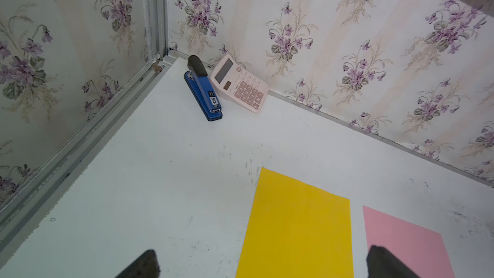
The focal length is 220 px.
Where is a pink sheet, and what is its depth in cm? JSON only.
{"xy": [415, 243], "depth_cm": 47.0}
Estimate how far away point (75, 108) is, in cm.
39.3
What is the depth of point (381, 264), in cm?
8.7
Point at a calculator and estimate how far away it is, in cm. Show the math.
Pixel: (234, 82)
Opposite edges: (215, 67), (262, 104)
Apparent span = √((262 - 215)² + (104 - 67)²) = 60 px
True span ≈ 14.6 cm
Depth = focal length × true span / apparent span = 220 × 14.6 / 60 = 53.5 cm
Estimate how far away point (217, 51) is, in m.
0.58
